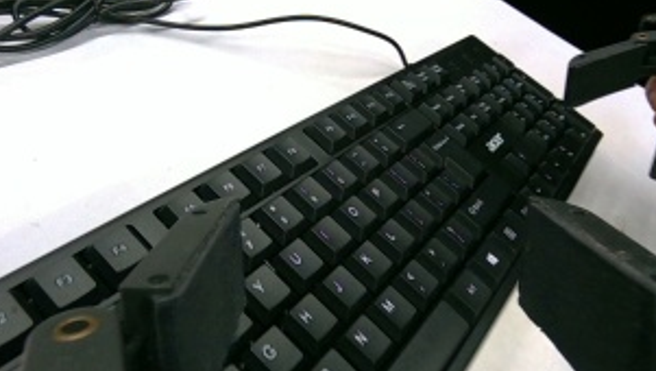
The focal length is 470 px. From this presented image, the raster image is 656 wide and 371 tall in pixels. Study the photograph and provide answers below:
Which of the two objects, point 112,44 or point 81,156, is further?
point 112,44

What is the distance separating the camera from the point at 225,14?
1.040 feet

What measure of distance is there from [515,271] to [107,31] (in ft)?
0.821

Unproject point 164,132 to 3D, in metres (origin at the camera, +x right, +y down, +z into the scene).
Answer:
(-0.079, -0.026, 0.231)

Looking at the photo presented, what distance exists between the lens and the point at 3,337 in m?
0.130

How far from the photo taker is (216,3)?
322mm

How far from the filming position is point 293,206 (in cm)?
20.0

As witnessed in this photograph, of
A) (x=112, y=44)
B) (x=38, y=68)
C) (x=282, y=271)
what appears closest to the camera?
(x=282, y=271)

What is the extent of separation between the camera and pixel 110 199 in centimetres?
19.7

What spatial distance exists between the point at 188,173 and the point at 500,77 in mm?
238

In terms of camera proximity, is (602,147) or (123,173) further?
(602,147)

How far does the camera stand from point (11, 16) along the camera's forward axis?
0.247 meters

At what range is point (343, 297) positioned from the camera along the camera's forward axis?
0.573ft

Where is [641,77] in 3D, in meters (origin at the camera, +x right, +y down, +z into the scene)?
(0.158, -0.054, 0.233)

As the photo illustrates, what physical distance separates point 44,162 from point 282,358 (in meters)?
0.130

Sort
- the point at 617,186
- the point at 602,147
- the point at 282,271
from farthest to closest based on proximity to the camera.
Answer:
the point at 602,147, the point at 617,186, the point at 282,271

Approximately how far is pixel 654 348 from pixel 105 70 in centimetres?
25.5

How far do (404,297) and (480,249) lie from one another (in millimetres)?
52

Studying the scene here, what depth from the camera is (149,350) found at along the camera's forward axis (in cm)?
6.6

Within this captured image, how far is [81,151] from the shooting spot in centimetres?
20.8

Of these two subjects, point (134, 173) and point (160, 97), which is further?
point (160, 97)

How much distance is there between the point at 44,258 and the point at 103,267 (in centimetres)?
1.7

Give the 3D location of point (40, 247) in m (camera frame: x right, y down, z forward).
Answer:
(-0.104, 0.023, 0.174)
